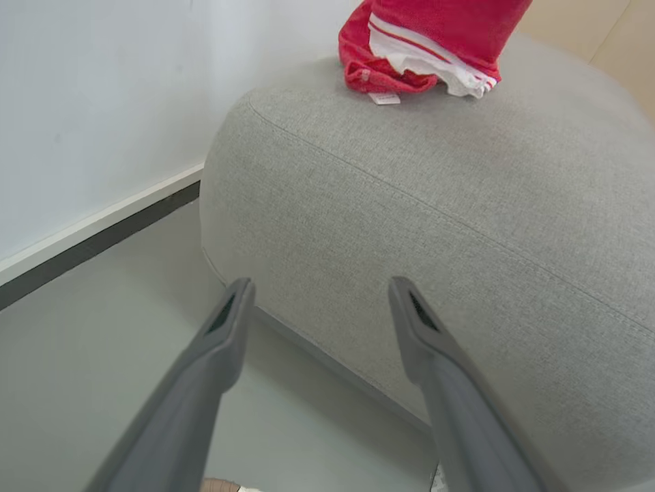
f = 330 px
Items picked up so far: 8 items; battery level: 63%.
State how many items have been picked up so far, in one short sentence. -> 8 items have been picked up so far.
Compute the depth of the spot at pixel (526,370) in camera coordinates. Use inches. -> 10.6 inches
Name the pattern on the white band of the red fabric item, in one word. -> Striped
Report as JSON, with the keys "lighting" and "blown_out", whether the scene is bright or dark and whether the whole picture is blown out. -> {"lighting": "bright", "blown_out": false}
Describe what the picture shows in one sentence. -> Two grey gripper fingers point toward a large, rounded grey upholstered piece of furniture with a red and white fabric item on top, beside a pale wall and above a smooth grey-green floor.
